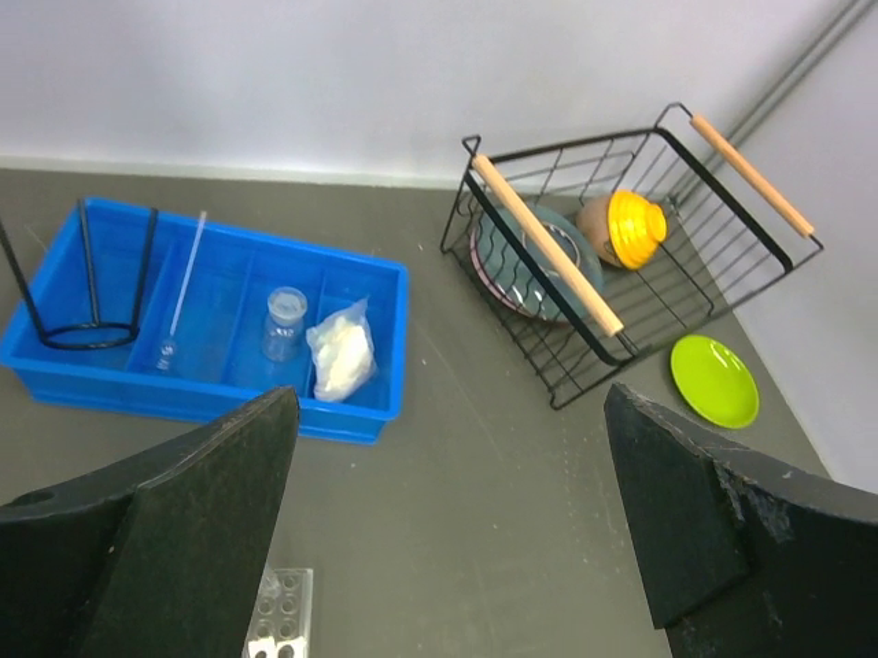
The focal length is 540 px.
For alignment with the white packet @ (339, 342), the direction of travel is left.
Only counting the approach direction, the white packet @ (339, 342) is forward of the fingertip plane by 272 mm.
